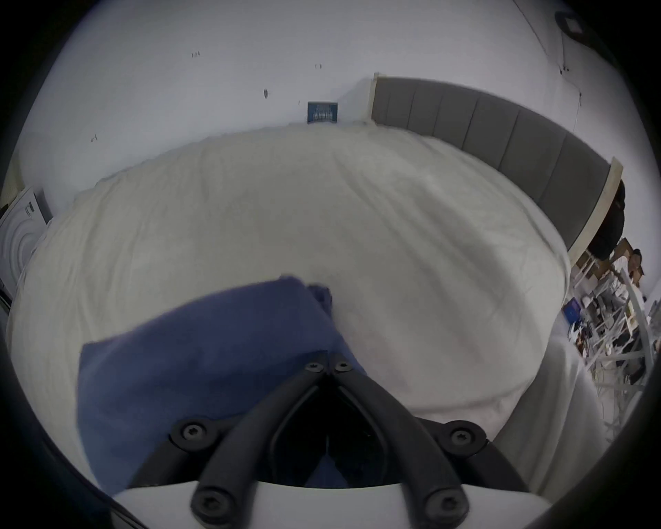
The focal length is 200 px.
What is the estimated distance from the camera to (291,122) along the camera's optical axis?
0.86 metres

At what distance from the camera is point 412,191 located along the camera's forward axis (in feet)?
1.03

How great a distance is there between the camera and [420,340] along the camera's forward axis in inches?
5.83

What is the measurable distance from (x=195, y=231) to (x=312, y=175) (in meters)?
0.21

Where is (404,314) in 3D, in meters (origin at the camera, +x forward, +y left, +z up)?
(0.164, -0.065, -0.044)

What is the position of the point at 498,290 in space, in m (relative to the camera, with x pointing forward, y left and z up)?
(0.190, -0.214, -0.032)

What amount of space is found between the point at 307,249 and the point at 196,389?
0.527 ft

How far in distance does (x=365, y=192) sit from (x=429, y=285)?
0.18 m

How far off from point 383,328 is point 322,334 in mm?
60

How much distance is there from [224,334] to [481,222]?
1.323 feet

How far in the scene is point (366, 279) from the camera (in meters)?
0.18

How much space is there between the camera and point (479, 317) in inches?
6.47

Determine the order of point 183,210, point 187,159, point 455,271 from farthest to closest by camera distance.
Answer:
1. point 187,159
2. point 183,210
3. point 455,271

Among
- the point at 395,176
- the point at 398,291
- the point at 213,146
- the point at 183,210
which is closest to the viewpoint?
the point at 398,291

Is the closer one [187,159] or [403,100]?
[187,159]

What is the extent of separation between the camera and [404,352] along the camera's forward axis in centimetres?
14.1

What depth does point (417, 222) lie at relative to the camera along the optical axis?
10.01 inches

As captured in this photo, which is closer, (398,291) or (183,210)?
(398,291)

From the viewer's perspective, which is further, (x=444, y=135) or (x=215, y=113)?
(x=215, y=113)

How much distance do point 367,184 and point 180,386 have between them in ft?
1.14

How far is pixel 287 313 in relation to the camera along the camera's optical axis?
12.8cm

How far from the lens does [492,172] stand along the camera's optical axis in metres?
0.43

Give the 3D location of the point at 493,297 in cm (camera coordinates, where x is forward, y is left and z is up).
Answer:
(18.2, -19.6, -3.9)
